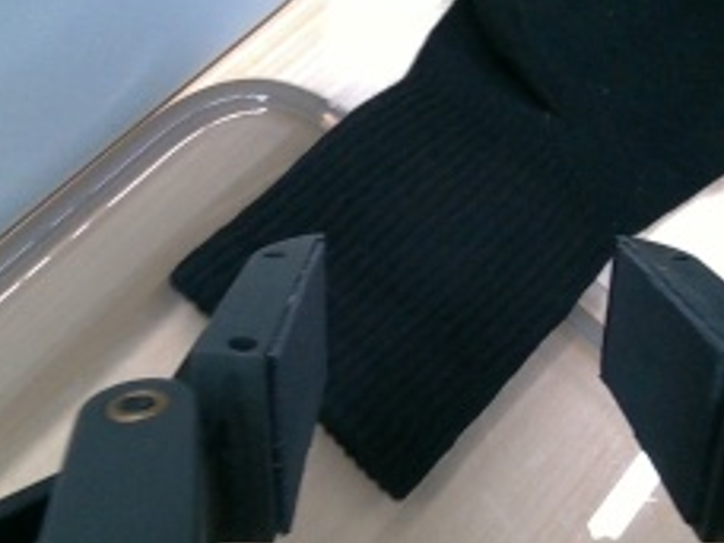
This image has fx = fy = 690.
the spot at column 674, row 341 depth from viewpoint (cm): 8.5
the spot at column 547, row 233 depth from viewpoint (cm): 18.0
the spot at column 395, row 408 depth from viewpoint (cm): 16.3
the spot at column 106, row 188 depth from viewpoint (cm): 17.8
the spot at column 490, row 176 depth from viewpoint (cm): 18.4
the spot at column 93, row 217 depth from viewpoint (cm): 17.7
